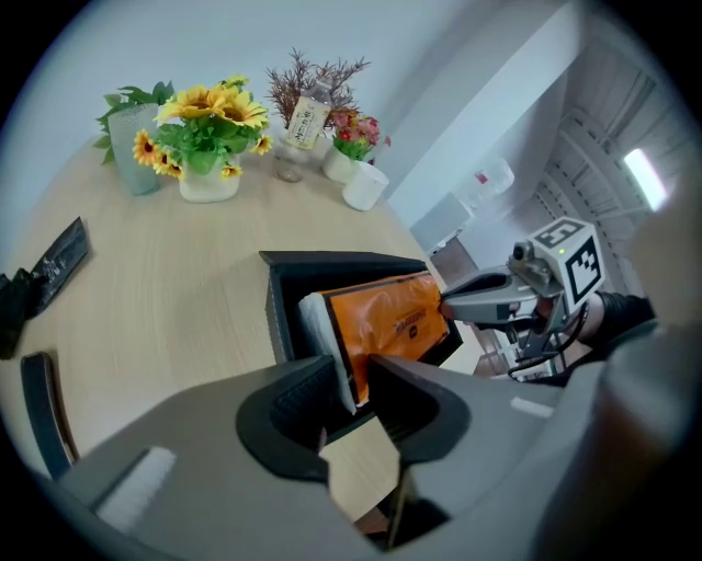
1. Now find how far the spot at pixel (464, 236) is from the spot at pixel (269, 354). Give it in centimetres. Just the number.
441.7
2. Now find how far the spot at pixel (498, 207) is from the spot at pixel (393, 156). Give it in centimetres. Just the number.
357.5
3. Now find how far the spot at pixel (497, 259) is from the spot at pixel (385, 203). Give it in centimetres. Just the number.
392.8
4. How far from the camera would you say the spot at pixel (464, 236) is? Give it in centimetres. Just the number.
342.5
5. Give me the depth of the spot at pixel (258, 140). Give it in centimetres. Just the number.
16.7
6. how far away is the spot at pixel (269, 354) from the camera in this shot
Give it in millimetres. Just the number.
163
